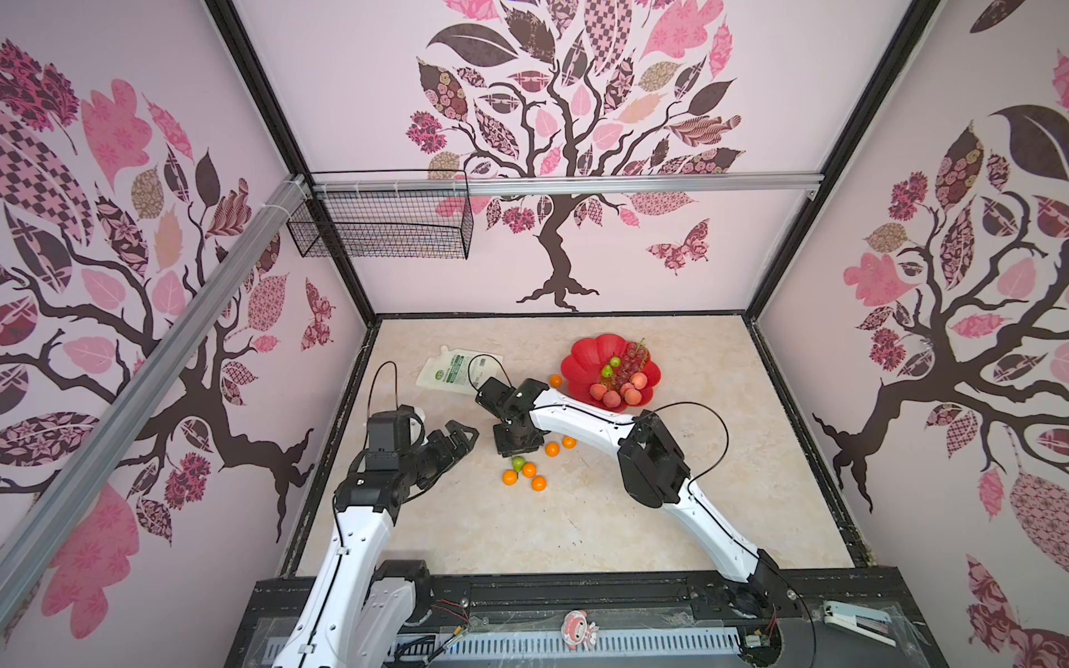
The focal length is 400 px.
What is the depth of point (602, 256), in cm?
114.2
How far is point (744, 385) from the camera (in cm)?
106.8
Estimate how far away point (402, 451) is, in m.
0.625
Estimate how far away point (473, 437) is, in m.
0.762
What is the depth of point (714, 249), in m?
1.139
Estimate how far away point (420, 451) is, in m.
0.680
